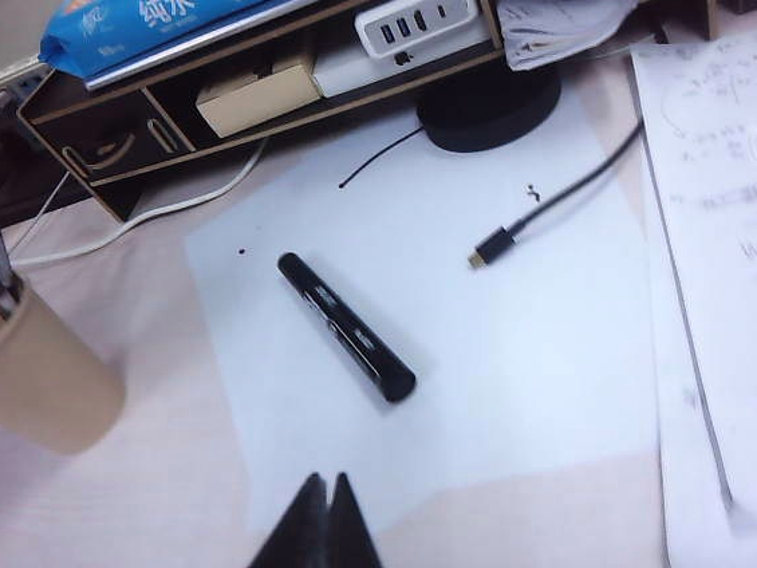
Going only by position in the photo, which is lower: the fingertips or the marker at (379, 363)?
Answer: the fingertips
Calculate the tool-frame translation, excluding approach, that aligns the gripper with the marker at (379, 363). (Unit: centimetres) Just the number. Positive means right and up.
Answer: (0.1, -12.1)
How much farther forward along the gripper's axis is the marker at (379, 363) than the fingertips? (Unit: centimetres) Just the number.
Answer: 15.8
